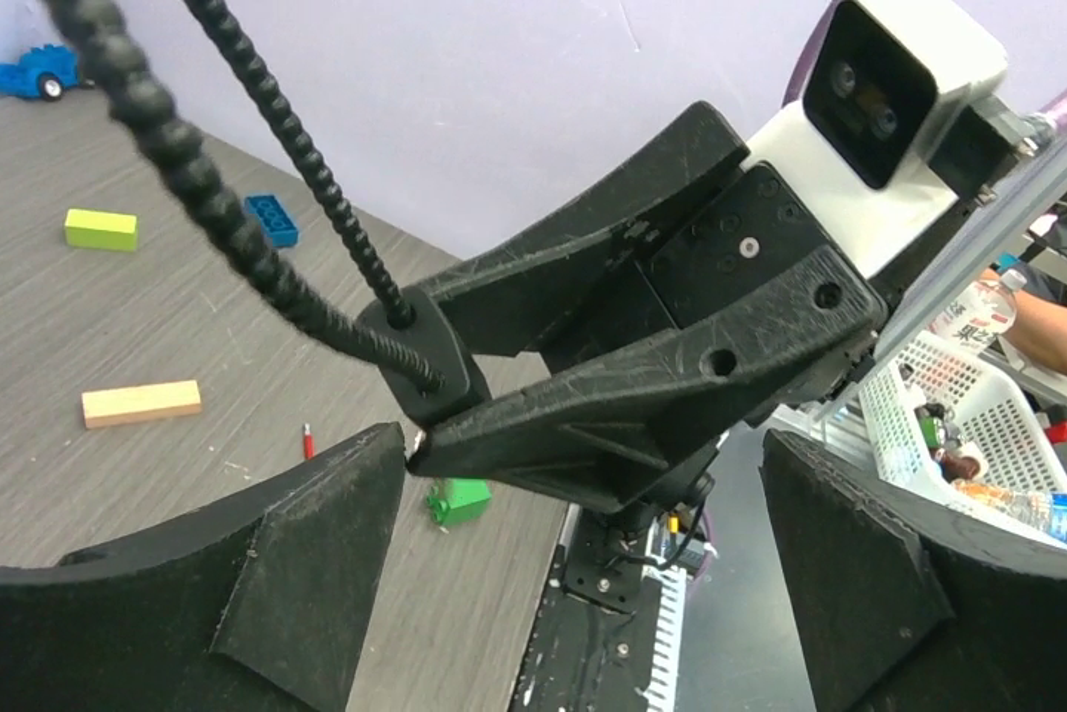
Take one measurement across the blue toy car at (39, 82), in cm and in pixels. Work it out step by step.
Actual size ≈ 5.4 cm
Edges: (27, 53), (47, 100)
Apparent size = √((47 - 27)² + (100 - 53)²) = 51 px
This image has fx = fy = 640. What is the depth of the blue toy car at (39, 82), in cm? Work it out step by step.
Depth = focal length · actual size / apparent size = 640 · 5.4 / 51 = 67.8 cm
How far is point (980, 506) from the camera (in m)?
0.702
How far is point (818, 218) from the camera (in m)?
0.191
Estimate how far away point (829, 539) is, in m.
0.107
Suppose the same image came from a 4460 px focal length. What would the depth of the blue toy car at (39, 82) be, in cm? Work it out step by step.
Depth = focal length · actual size / apparent size = 4460 · 5.4 / 51 = 472.2 cm
